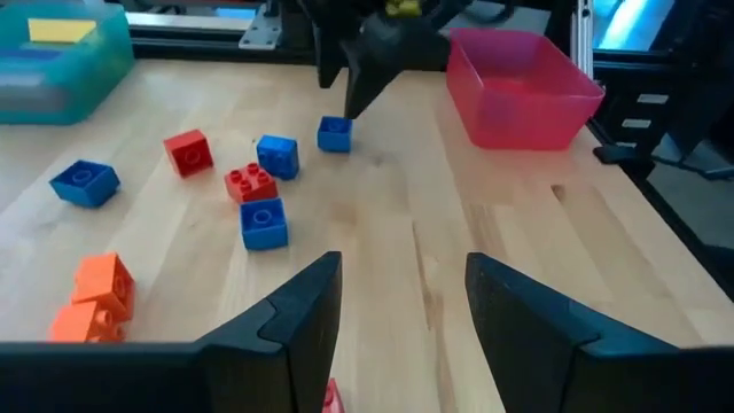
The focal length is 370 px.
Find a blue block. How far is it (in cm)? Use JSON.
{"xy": [264, 224], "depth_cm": 27.4}
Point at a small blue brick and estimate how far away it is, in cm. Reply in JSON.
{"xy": [85, 185], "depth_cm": 29.5}
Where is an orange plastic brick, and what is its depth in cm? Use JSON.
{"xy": [106, 285], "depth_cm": 21.7}
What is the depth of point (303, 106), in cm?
44.2
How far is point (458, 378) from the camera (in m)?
0.221
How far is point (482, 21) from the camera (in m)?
0.503
